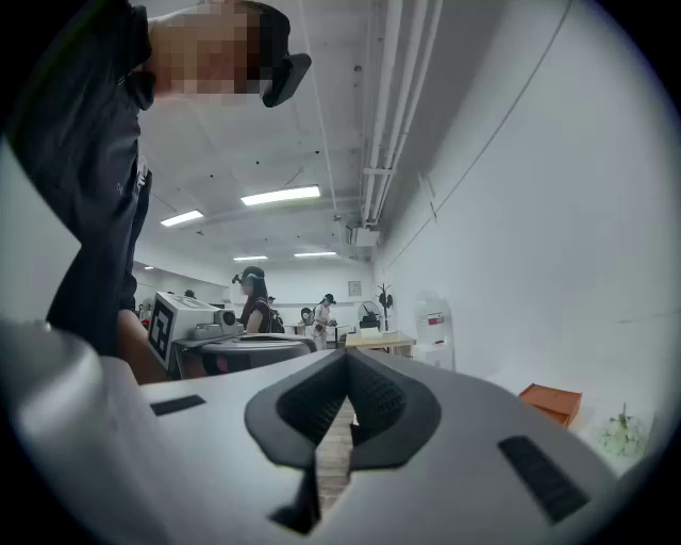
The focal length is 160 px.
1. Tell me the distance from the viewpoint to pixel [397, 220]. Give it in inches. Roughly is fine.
About 112 inches
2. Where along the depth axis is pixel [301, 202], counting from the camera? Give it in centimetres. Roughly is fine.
About 337 centimetres
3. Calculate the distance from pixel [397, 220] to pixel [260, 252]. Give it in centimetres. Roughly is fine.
About 477 centimetres
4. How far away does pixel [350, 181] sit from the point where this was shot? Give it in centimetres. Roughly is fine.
About 286 centimetres
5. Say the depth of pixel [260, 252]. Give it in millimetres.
About 5412 millimetres
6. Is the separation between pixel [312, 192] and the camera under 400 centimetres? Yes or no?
Yes
